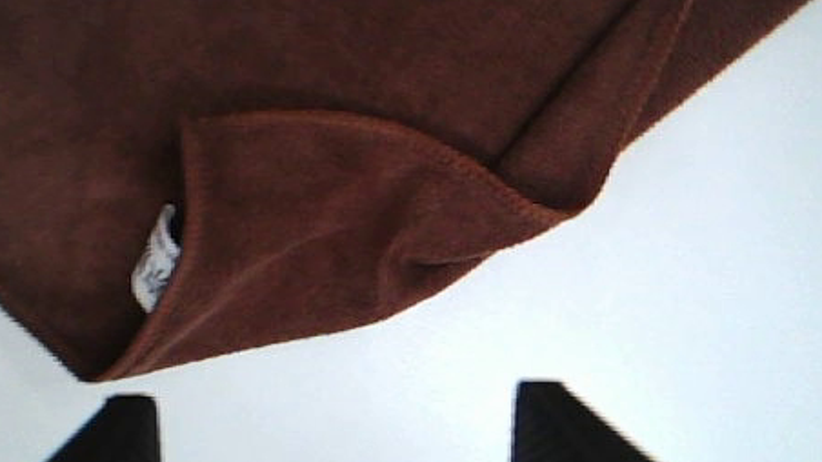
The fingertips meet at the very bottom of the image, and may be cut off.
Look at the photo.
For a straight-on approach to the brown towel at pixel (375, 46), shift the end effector 1.7 cm right and 2.5 cm up.
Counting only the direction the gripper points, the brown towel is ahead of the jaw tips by 16.8 cm.
